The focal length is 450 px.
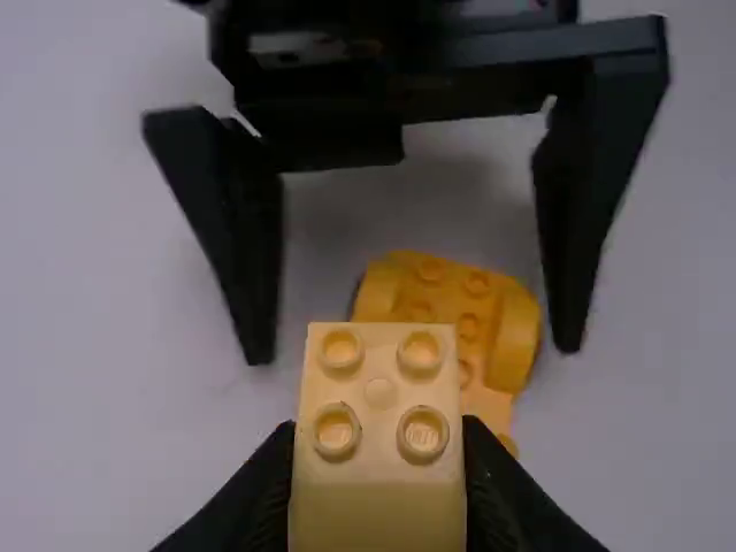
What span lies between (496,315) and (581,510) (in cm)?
6.6

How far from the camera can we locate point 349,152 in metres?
0.16

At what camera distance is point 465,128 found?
0.22m

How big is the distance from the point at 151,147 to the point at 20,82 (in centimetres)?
18.2

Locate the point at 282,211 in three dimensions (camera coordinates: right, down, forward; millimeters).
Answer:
(-36, -26, 169)

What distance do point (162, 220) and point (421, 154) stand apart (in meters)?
0.12

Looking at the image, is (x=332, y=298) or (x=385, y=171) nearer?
(x=332, y=298)

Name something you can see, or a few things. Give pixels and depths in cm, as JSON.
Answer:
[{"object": "pale yellow block", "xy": [378, 506], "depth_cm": 7.9}]

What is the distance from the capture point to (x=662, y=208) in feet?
0.65

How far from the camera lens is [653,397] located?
15.5cm

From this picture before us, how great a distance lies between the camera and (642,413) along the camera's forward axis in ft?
0.50

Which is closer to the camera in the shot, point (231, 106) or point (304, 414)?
point (304, 414)

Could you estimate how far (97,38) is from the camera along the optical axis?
9.99 inches

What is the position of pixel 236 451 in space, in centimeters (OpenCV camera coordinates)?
(-4.6, 5.5, 14.5)

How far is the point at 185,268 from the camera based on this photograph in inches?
7.03

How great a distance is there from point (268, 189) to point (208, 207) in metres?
0.03

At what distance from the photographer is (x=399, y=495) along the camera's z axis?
3.10 inches

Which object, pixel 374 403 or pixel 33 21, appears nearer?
pixel 374 403
